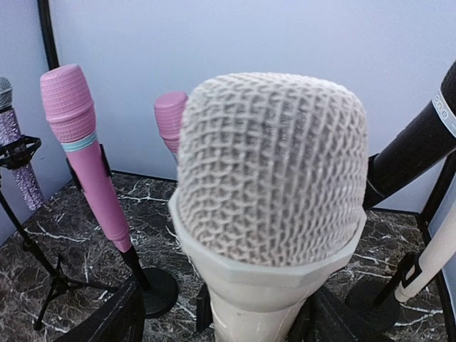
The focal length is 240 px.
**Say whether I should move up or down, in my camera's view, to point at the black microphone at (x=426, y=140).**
up

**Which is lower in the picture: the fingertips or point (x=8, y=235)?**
the fingertips

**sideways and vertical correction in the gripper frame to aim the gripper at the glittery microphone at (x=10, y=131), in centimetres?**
33.7 to the left and 2.3 up

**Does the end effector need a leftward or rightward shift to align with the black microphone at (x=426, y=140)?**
right

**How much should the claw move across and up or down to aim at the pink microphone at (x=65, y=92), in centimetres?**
12.1 to the left and 7.5 up

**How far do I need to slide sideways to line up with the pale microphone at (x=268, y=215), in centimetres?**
0.9 to the right

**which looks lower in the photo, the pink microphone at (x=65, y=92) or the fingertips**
the fingertips

